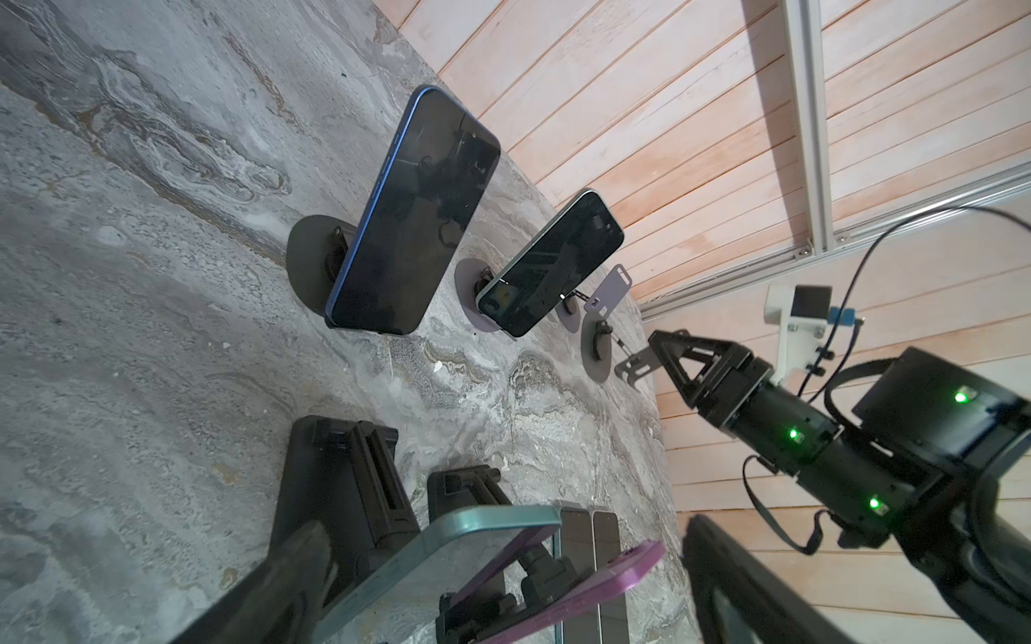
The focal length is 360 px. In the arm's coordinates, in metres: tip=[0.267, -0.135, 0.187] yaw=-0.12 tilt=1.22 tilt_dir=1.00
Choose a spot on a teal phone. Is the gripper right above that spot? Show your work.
Teal phone: pixel (447, 535)
Where the gripper would land: (407, 538)
Offset right in the picture ≈ 0.008 m
Offset up in the picture ≈ 0.001 m
Picture right, in the arm's axes = (cos(yaw), sin(yaw)) = (cos(-0.12), sin(-0.12)) = (0.993, -0.120)
Picture up, in the arm's axes = (-sin(yaw), cos(yaw)) = (0.120, 0.993)
Move = offset right * picture right + offset up * picture up = 0.008 * (0.993, -0.120) + 0.001 * (0.120, 0.993) = (0.008, 0.000) m
Target = tip + move = (0.267, -0.135) + (0.008, 0.000) = (0.275, -0.135) m
Length of the move = sqrt(0.008^2 + 0.000^2) = 0.008 m
Lined up (within 0.02 m)? 0.008 < 0.02, so yes
